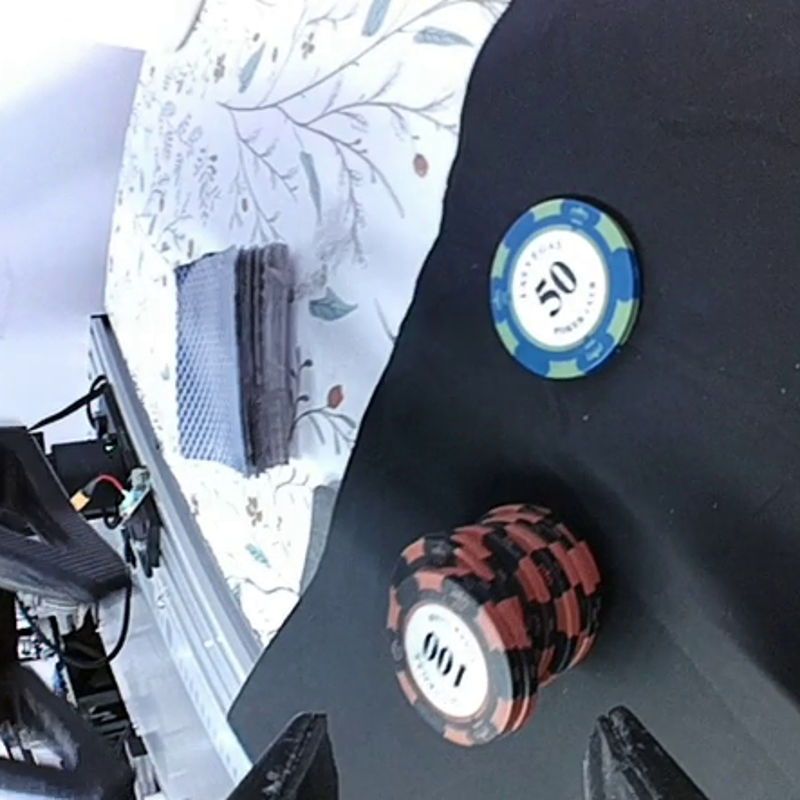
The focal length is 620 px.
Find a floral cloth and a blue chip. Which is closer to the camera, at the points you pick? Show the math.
Floral cloth: at (298, 125), depth: about 21.8 cm
Blue chip: at (564, 273), depth: about 12.9 cm
Comparison: 12.9 < 21.8
Answer: blue chip
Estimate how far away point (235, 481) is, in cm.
28.6
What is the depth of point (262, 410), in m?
0.22
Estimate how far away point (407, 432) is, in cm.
17.6
